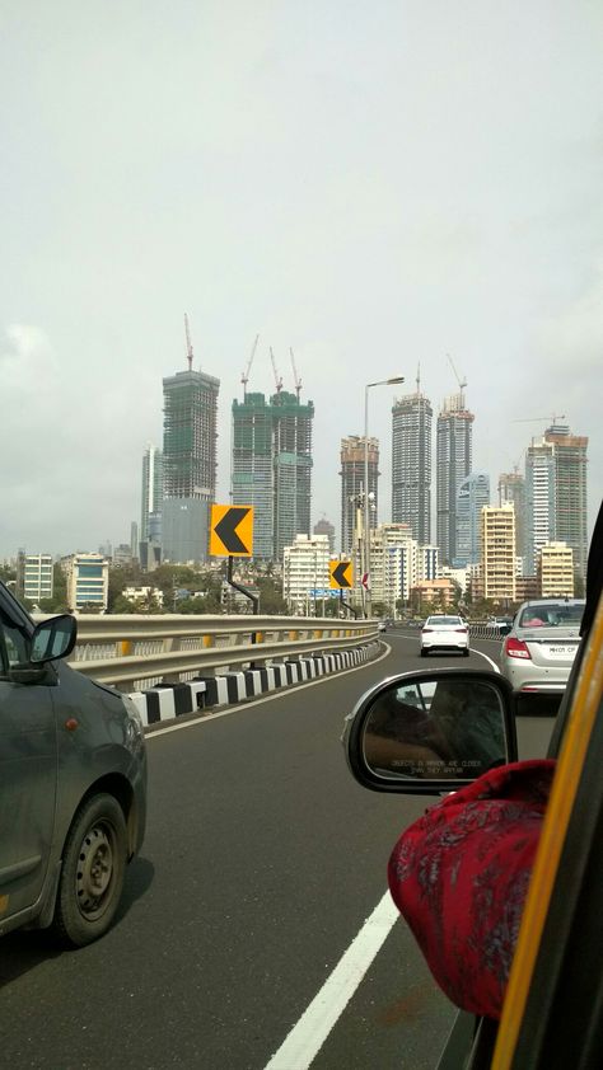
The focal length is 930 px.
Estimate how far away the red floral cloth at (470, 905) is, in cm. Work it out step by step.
Endpoints: (532, 759), (475, 1015)
Real span ≈ 29.7 cm
Span in the image = sqrt((532 - 475)^2 + (1015 - 759)^2) = 262 px
Depth = focal length * real span / span in the image = 930 * 29.7 / 262 = 105.4 cm
